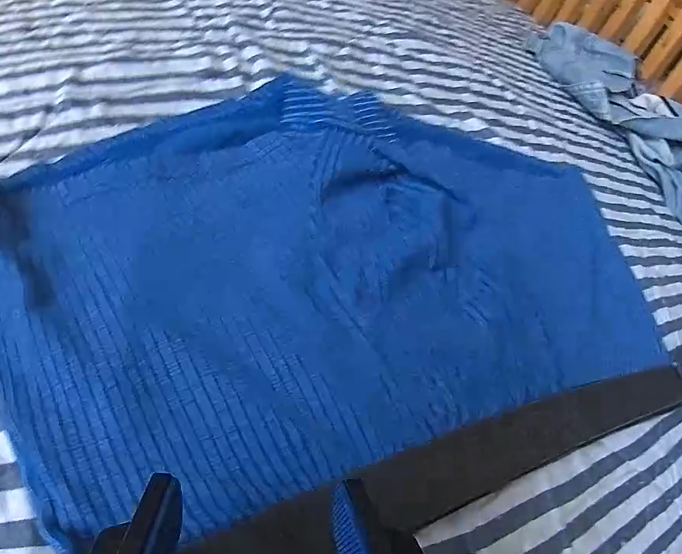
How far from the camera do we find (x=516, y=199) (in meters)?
0.334

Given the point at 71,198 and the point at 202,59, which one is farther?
the point at 202,59

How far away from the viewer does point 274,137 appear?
270 mm

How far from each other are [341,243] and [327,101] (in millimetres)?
110

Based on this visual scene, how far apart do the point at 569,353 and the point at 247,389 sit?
19.2cm

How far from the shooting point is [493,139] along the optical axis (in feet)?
1.265

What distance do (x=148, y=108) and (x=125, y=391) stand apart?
7.23 inches

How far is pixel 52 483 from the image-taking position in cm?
12.7

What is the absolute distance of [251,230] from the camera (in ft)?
0.732

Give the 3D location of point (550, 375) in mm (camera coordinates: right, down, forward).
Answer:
(118, 49, 243)

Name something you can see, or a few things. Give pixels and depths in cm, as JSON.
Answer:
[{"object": "dark grey waistband", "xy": [449, 462], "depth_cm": 18.7}, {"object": "grey-and-white striped quilt", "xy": [100, 28], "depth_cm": 30.9}]

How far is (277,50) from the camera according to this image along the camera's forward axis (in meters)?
0.349

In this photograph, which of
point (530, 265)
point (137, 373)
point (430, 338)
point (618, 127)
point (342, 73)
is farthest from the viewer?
point (618, 127)

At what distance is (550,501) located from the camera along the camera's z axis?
200mm

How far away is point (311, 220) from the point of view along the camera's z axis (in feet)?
0.785

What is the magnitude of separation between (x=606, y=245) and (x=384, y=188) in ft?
0.708

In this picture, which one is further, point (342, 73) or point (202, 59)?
point (342, 73)

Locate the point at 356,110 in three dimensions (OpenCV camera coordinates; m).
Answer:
(0.013, -0.111, 0.304)
